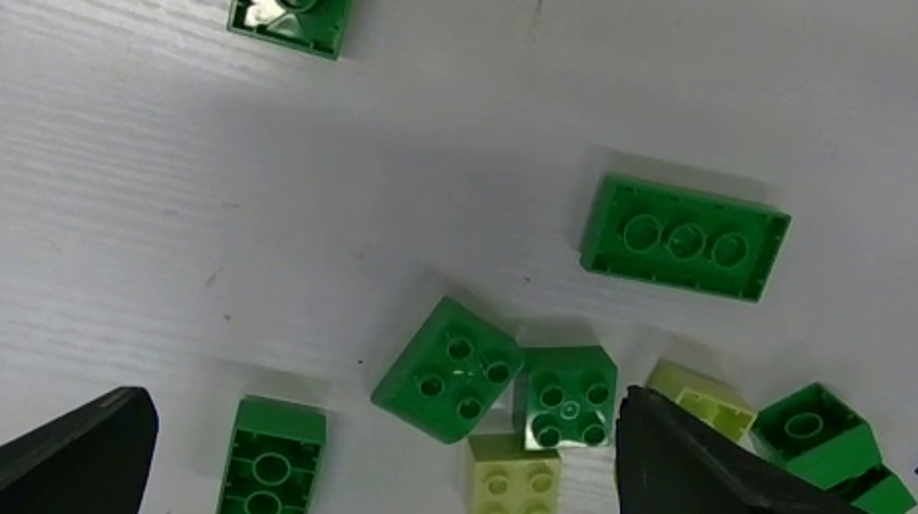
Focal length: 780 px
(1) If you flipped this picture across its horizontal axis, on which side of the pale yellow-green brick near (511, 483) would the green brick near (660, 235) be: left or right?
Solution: right
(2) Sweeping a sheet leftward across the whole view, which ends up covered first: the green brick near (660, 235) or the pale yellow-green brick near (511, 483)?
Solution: the green brick
